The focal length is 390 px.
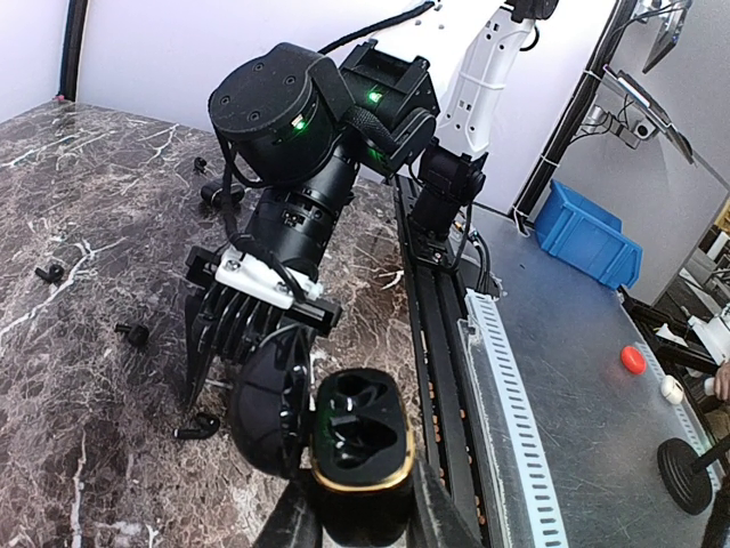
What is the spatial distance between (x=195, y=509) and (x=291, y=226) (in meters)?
0.185

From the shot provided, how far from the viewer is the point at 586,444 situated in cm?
33.4

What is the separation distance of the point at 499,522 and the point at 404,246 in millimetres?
369

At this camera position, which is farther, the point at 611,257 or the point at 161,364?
the point at 611,257

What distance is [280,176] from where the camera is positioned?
0.218m

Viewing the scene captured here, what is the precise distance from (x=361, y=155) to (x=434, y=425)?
221 millimetres

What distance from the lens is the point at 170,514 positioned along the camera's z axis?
0.183m

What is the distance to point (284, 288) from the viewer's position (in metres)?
0.176

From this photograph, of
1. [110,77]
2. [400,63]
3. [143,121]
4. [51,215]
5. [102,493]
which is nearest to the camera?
[102,493]

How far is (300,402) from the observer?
87mm

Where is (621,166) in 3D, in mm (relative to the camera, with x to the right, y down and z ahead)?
(742, -306, 893)

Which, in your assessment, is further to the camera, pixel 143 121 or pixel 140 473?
pixel 143 121

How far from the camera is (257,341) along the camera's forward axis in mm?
156

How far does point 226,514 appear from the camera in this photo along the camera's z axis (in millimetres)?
197

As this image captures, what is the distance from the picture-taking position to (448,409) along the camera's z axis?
326 millimetres

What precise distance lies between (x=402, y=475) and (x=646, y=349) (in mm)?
707

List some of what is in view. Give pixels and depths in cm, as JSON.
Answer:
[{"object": "open charging case", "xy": [363, 434], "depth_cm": 8.4}]

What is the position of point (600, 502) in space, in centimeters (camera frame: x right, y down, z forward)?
(23.0, 21.3, 27.5)
